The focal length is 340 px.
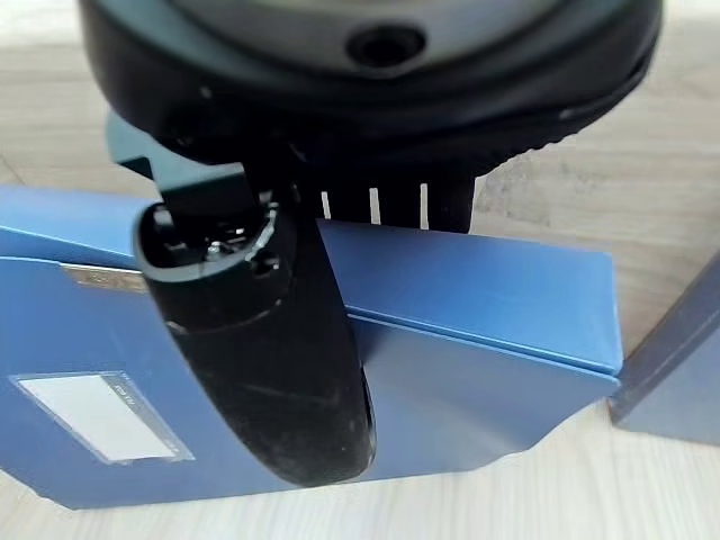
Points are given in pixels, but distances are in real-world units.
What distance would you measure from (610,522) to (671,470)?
61mm

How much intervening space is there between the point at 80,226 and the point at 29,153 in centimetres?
25.8

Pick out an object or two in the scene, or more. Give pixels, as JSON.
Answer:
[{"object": "shelf", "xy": [675, 147]}, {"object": "blue folder", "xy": [484, 305]}]

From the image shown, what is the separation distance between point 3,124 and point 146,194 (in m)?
0.111

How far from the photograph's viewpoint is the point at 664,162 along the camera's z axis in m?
0.168

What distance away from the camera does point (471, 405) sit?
11.7 centimetres

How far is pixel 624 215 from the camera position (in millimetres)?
191

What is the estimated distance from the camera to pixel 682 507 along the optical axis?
0.698 ft

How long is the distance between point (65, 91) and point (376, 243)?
0.821ft

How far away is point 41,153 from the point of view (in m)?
0.261

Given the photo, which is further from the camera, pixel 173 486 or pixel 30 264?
pixel 173 486

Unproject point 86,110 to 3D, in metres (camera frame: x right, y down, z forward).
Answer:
(-0.182, -0.114, 0.225)

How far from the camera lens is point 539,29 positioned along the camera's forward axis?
1.52 inches

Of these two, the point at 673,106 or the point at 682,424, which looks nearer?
the point at 673,106

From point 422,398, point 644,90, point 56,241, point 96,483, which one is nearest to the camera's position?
point 56,241

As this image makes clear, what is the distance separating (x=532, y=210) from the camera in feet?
0.659

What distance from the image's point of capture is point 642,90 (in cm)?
14.9

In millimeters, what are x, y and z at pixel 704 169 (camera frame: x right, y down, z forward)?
(168, -55, 164)
